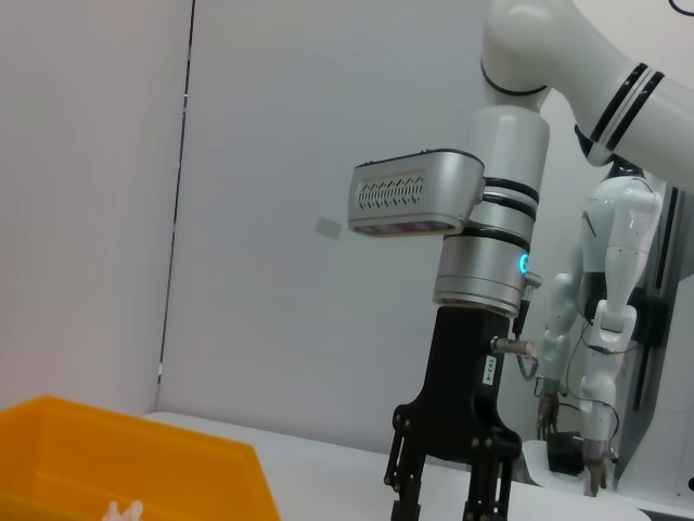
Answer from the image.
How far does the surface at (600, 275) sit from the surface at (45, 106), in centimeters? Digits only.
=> 181.5
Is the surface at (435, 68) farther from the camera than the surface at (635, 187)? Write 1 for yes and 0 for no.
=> 0
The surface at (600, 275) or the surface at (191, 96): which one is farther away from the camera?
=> surface at (600, 275)
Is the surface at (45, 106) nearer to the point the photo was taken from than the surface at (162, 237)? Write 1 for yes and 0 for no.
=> 1
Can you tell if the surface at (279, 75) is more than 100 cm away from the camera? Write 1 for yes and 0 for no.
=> 0
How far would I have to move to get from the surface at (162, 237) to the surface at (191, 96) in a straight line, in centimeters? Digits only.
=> 17.8
